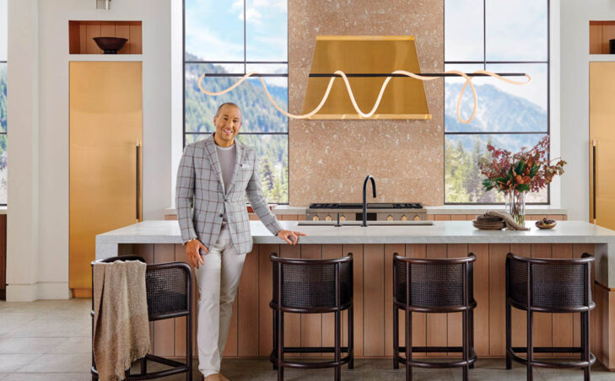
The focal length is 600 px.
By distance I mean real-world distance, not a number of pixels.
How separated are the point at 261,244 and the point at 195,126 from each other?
9.32ft

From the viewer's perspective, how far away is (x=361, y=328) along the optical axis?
3.98m

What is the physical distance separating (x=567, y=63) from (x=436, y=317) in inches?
126

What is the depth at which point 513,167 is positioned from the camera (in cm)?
383

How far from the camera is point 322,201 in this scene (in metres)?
6.09

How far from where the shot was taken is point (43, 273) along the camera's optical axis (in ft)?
19.8

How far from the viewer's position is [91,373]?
3720 millimetres

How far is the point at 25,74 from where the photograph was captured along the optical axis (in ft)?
19.2

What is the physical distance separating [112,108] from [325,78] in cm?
208

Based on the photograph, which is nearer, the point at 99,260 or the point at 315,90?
the point at 99,260

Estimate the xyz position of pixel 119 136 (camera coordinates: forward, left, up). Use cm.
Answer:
(598, 182, 53)

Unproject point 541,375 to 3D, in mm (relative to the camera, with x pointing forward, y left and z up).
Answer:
(3605, -1418, -1124)

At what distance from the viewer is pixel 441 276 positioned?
11.2 ft

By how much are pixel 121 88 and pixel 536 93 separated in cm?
420

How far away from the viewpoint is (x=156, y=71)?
5.94 metres

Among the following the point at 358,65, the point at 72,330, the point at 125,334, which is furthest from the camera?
the point at 358,65

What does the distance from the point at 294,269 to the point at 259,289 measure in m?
0.59

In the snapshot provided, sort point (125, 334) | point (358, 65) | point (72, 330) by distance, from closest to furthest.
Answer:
point (125, 334), point (72, 330), point (358, 65)

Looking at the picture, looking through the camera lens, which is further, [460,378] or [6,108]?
[6,108]

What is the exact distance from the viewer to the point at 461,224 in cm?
418

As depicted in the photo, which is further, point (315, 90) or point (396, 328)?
point (315, 90)

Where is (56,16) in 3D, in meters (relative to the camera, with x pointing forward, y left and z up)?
(5.96, 2.42, 1.69)

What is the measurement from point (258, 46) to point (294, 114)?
0.87 metres
